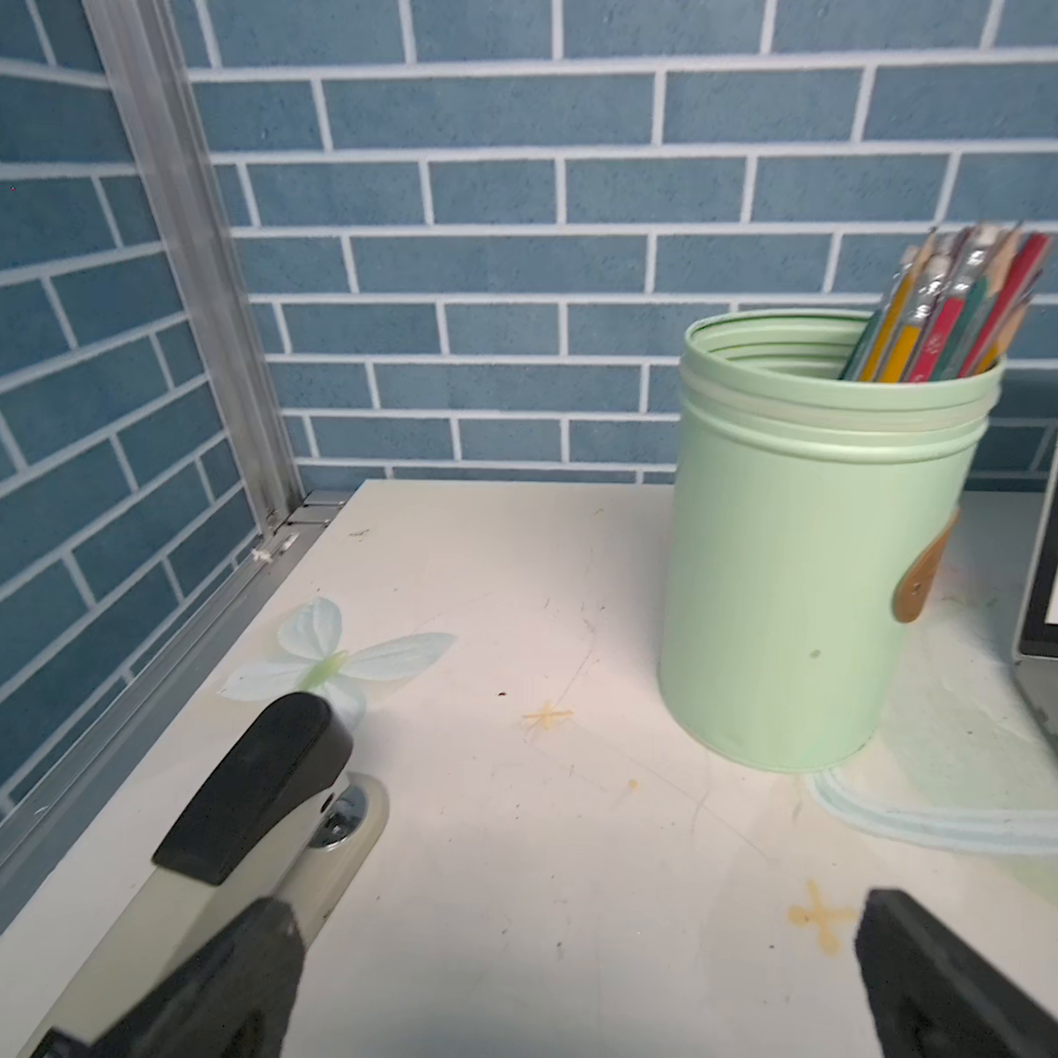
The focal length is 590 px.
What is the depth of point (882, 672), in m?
0.237
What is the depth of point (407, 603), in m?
0.356
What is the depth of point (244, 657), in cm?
32.1
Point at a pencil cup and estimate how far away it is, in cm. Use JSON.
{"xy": [823, 468], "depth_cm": 18.7}
